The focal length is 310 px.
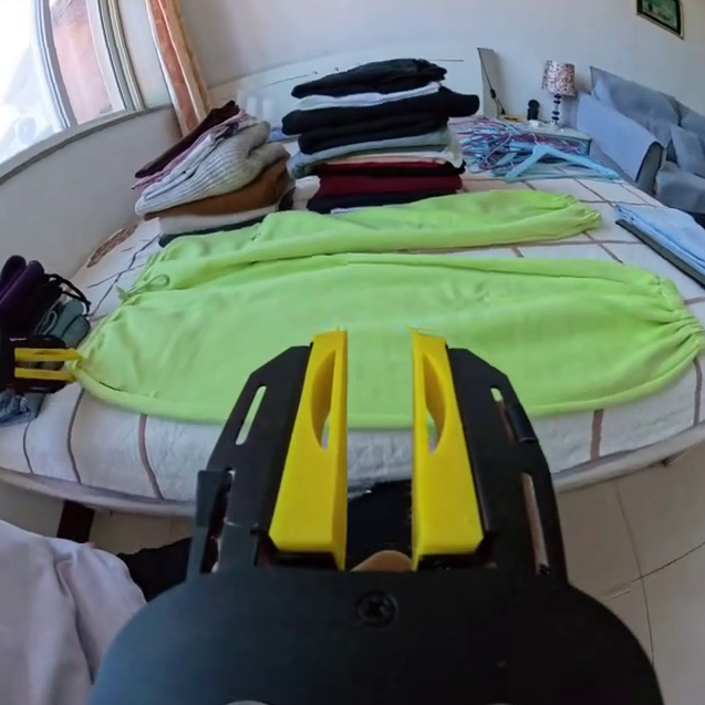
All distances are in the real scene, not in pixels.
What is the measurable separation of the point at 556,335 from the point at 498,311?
0.274ft

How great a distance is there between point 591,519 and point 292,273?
41.35 inches

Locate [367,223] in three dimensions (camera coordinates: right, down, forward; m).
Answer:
(0.031, -0.291, 0.664)

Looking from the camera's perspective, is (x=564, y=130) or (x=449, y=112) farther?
(x=564, y=130)

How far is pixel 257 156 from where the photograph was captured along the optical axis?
0.711 meters

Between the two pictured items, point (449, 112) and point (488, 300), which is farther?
point (449, 112)

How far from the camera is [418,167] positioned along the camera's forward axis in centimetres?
63.3

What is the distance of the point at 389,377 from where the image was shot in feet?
1.162

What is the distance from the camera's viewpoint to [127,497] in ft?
1.360

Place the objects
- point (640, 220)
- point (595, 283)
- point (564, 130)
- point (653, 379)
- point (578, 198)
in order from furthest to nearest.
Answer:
point (564, 130) > point (578, 198) > point (640, 220) > point (595, 283) > point (653, 379)

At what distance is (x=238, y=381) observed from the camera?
392 millimetres

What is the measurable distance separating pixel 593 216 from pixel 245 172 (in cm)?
82.0

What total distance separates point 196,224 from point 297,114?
40.1 cm

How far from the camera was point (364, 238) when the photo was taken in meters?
0.545

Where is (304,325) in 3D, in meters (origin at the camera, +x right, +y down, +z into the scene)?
(-0.067, -0.037, 0.430)

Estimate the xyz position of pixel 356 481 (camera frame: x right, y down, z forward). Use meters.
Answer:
(0.003, 0.155, 0.351)

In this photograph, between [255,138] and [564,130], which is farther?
[564,130]

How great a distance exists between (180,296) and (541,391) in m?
0.617

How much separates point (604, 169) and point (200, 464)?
1447 mm

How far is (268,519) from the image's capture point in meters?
0.063

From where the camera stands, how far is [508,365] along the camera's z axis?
1.116ft

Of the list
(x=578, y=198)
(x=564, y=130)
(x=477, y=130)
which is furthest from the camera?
(x=564, y=130)

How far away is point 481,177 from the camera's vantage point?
2.694 ft
